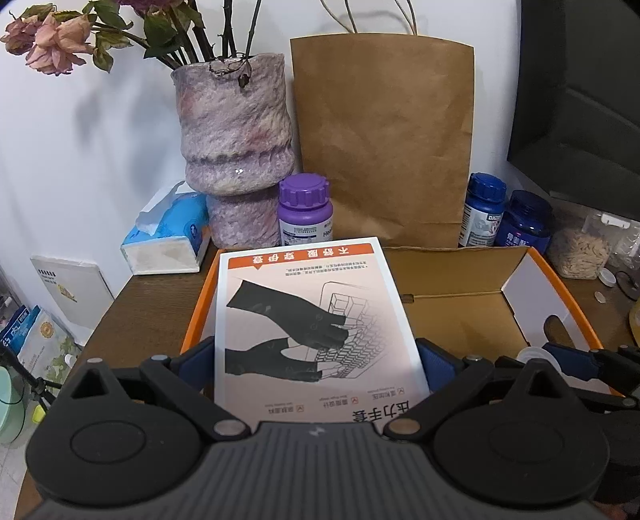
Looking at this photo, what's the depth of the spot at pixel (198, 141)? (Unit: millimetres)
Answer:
266
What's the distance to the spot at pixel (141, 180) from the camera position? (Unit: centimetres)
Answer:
44.7
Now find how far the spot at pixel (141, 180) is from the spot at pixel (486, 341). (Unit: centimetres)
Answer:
56.6
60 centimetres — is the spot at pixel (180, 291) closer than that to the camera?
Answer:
Yes.
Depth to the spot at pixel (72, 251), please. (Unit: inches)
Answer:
23.6
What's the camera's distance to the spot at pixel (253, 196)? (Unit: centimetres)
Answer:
32.6
